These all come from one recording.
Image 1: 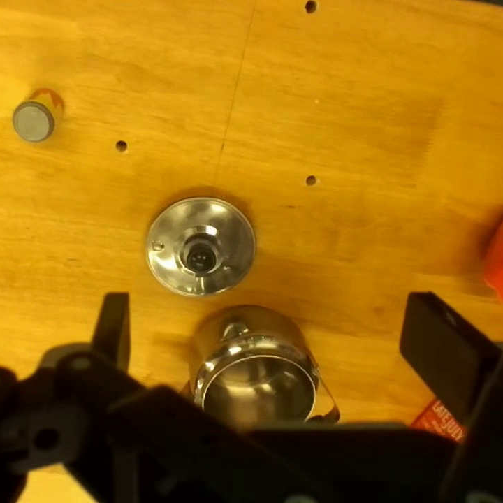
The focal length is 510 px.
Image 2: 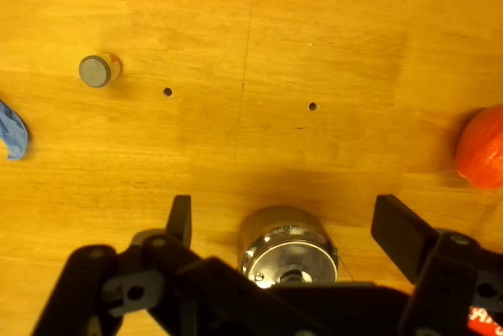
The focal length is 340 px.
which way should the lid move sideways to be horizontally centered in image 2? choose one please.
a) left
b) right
b) right

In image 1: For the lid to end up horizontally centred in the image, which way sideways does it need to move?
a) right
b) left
a) right

